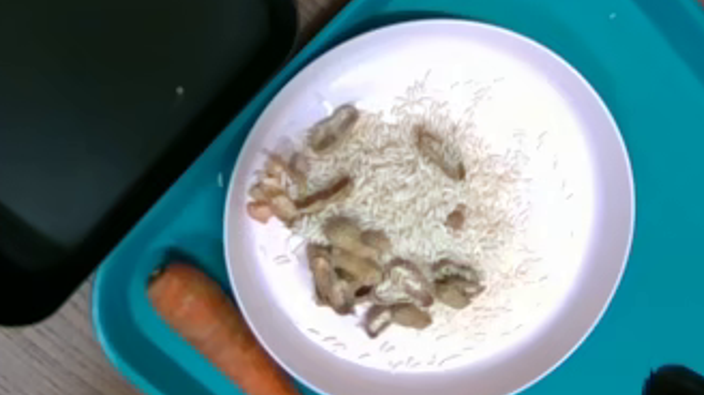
Query: So how far away from us is the spot at pixel x=595, y=299 in this picture?
(A) 0.16 meters (B) 0.34 meters (C) 0.72 meters (D) 0.08 meters
Result: B
Query: Compared with the spot at pixel x=694, y=164, is the spot at pixel x=116, y=33 closer to the camera?
(A) Yes (B) No
Result: A
Query: Work out how far the spot at pixel x=653, y=389 is from the spot at pixel x=694, y=164.
(A) 0.15 meters (B) 0.28 meters
Result: B
Query: Distance from camera: which is greater, the spot at pixel x=653, y=389 or the spot at pixel x=1, y=3?
(A) the spot at pixel x=1, y=3 (B) the spot at pixel x=653, y=389
Result: A
Query: Would you say the spot at pixel x=241, y=267 lies more than 0.68 meters from where the camera is?
(A) No (B) Yes
Result: A
Query: Tell me the distance between the spot at pixel x=595, y=299 and the spot at pixel x=1, y=3.
(A) 0.30 meters (B) 0.18 meters
Result: A
